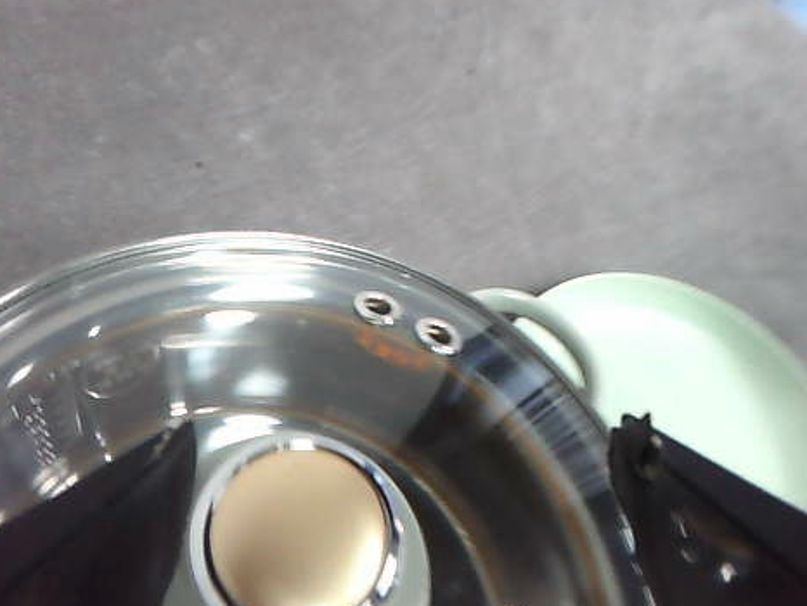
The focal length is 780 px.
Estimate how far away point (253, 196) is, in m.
0.471
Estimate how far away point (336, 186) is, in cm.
49.4
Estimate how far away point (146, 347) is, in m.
0.276
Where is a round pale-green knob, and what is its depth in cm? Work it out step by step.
Pixel: (298, 541)
Edge pixels: (232, 605), (365, 472)
Size in the image = sqrt((365 - 232)^2 + (605 - 472)^2) = 188 px
Real size: about 4.0 cm
Depth = focal length * real size / size in the image = 780 * 4.0 / 188 = 16.6 cm
